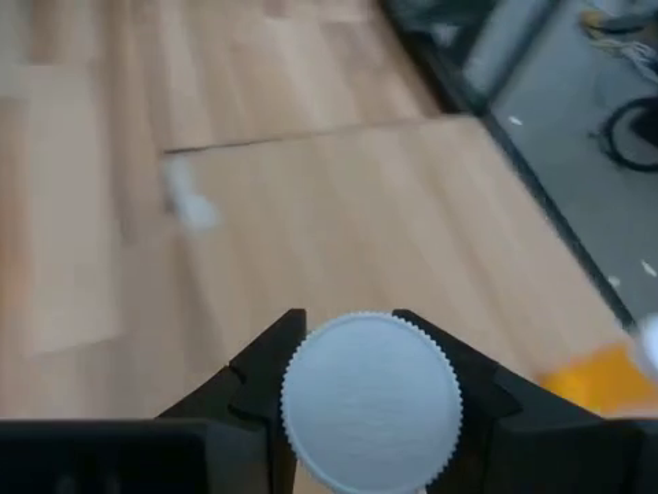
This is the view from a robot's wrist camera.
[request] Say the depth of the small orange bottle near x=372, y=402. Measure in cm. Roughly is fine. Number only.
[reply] 6
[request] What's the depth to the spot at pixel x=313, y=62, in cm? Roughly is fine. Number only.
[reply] 36
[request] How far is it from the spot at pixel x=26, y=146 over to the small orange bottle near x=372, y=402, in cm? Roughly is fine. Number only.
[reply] 29
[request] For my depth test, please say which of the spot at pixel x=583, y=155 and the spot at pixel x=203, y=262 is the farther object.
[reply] spot at pixel x=583, y=155
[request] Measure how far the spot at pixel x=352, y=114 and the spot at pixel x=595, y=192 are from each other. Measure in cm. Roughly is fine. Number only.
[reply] 156
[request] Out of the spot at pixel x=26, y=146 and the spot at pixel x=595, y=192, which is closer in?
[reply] spot at pixel x=26, y=146
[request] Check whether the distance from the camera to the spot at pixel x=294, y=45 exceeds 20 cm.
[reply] Yes
